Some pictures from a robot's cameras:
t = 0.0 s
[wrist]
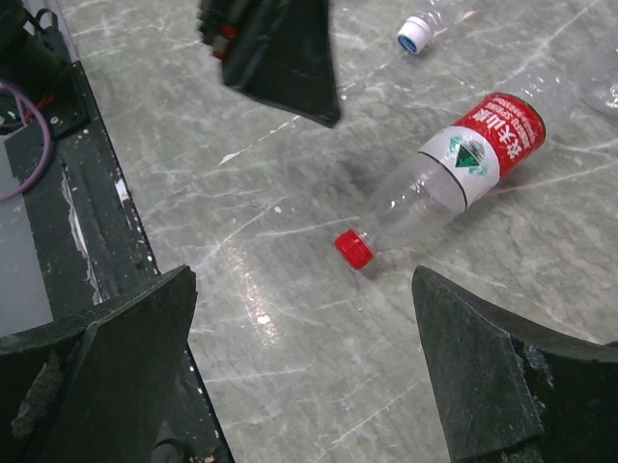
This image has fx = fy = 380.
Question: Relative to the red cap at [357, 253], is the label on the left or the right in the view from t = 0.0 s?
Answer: Right

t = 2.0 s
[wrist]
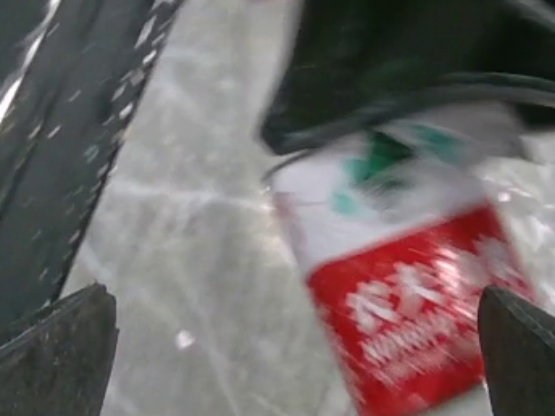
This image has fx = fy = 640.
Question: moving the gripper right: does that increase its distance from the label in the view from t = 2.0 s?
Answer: No

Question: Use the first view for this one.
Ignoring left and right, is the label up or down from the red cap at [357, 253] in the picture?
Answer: Up

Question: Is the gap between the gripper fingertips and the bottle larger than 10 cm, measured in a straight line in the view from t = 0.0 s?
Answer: Yes

